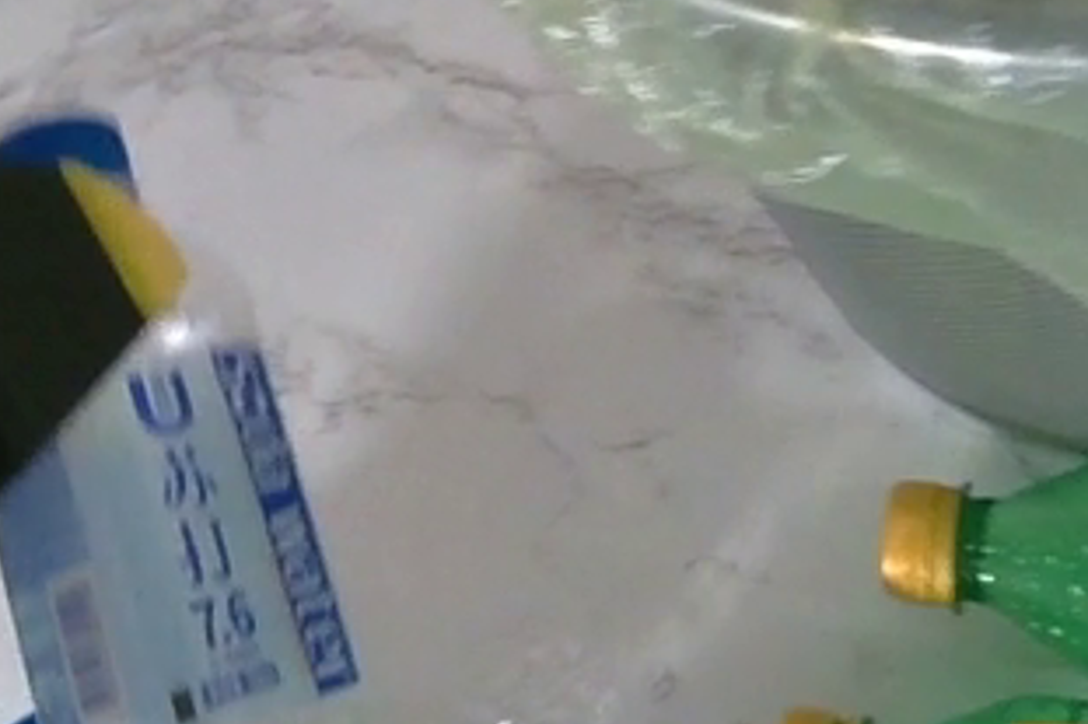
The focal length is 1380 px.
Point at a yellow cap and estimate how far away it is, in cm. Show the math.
Location: (921, 533)
Opposite edges: (916, 600), (925, 485)
Size in pixels = sqrt((925 - 916)^2 + (600 - 485)^2) = 115 px
Real size ≈ 2.8 cm
Distance = focal length * real size / size in pixels = 1380 * 2.8 / 115 = 33.6 cm
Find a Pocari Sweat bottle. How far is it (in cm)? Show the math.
Location: (190, 662)
Opposite edges: (11, 608), (309, 516)
Size in pixels = sqrt((309 - 11)^2 + (608 - 516)^2) = 312 px
Real size ≈ 6.1 cm
Distance = focal length * real size / size in pixels = 1380 * 6.1 / 312 = 27.0 cm
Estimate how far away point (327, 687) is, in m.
0.27
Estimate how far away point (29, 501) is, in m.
0.27
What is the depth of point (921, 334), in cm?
30.7
